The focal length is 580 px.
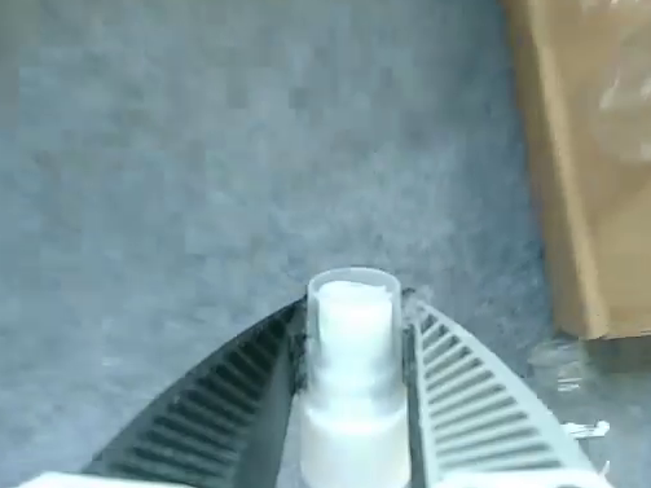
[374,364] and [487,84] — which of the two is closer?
[374,364]

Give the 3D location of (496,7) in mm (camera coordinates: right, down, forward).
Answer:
(64, -89, 219)

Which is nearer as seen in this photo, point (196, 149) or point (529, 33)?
point (529, 33)

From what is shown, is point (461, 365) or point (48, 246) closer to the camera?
point (461, 365)

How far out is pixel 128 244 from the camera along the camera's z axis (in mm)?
238

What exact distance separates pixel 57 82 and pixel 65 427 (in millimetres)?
141

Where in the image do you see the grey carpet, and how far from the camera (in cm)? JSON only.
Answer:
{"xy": [148, 154], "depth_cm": 23.6}

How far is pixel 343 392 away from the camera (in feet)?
0.386

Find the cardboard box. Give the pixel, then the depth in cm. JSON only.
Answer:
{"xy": [616, 234], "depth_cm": 21.4}

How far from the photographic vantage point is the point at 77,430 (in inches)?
9.45

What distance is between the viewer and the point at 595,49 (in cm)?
21.3

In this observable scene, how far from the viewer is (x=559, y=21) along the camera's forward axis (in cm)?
21.4

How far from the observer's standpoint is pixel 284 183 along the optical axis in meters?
0.230

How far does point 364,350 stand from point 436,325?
0.016 meters

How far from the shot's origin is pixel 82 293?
240 mm

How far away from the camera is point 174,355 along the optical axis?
23.5cm

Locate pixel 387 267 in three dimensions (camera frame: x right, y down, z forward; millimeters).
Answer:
(24, 9, 225)

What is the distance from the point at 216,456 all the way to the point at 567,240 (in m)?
0.133
